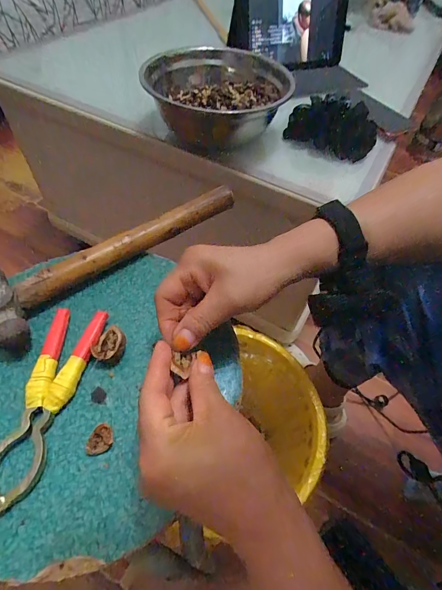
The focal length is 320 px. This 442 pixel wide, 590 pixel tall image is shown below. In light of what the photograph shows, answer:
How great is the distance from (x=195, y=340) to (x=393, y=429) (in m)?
0.66

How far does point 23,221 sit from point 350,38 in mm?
1067

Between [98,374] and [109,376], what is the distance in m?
0.01

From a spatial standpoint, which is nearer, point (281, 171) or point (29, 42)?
point (281, 171)

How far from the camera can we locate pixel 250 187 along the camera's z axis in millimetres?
469

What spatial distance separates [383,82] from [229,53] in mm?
665

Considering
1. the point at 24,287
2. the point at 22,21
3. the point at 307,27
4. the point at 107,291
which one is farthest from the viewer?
the point at 22,21

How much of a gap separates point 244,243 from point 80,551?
41.1 centimetres

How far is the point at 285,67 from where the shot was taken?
25.49 inches

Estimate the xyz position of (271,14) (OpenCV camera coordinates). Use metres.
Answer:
(0.093, -0.520, 0.601)

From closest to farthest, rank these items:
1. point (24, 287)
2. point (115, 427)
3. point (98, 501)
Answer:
point (98, 501) → point (115, 427) → point (24, 287)

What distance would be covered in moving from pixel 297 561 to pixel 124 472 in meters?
0.14

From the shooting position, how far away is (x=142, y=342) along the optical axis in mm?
311

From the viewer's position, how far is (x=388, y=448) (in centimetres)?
69.7

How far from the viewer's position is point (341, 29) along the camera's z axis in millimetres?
657

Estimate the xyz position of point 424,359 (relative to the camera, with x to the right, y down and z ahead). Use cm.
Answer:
(22.6, 7.2, 36.1)

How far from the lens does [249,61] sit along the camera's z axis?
521 mm

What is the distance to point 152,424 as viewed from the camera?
195 mm

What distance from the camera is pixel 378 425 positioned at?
28.52 inches

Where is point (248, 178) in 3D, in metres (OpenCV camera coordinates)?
(0.039, -0.167, 0.466)

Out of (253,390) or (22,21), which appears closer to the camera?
(253,390)

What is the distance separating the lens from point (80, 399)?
0.911 ft

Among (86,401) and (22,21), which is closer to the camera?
(86,401)
